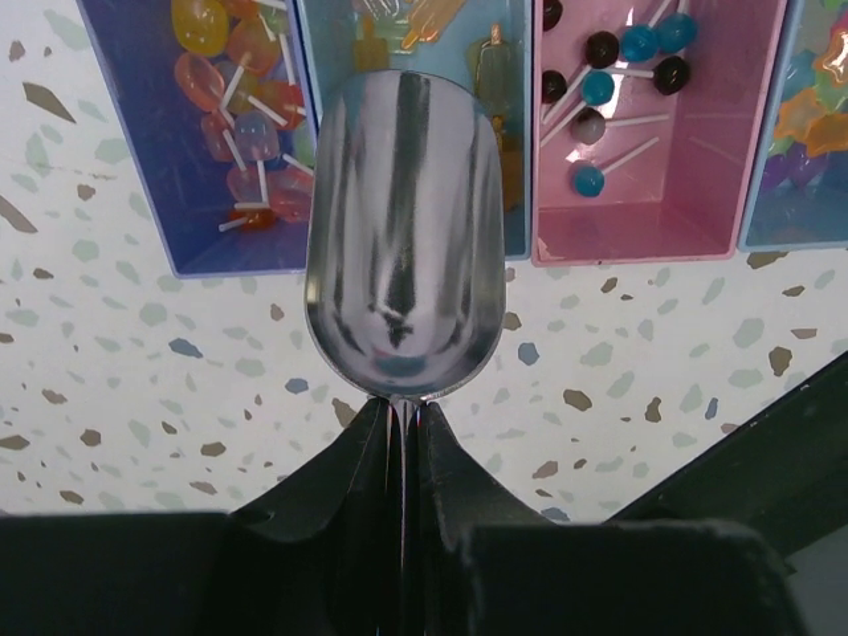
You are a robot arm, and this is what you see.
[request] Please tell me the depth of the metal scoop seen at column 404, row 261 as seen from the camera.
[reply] 129 mm
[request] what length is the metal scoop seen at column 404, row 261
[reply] 83 mm
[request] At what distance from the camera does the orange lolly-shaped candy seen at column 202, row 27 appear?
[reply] 207 mm
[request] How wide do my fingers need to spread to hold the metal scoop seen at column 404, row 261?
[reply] 51 mm
